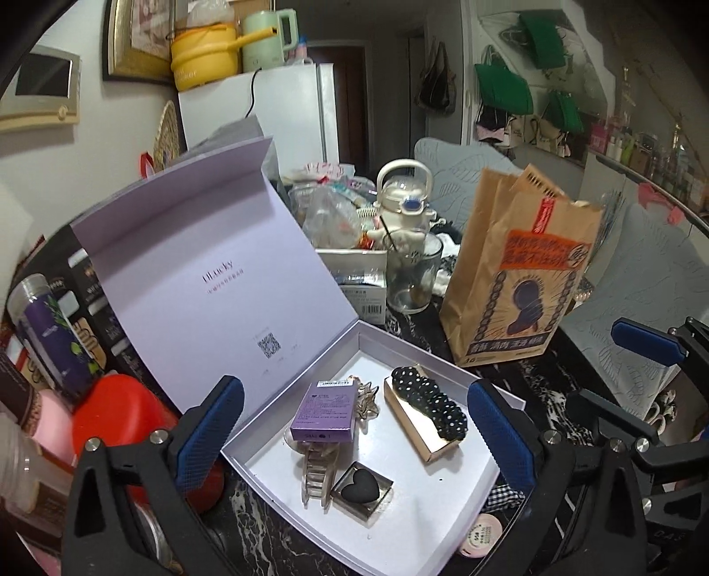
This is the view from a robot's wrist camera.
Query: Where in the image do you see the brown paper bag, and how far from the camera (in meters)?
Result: [514, 284], 0.25 metres
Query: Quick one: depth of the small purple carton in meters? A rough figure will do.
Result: Maybe 0.22 metres.
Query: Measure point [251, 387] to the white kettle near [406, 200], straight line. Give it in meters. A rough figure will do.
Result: Roughly 0.35 metres in a straight line.
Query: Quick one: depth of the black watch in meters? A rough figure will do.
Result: There isn't a black watch in this view.
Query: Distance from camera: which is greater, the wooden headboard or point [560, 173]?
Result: I'd need a view that shows the wooden headboard, and this one doesn't.
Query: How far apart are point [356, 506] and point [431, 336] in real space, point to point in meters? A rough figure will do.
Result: Estimated: 0.26 metres.
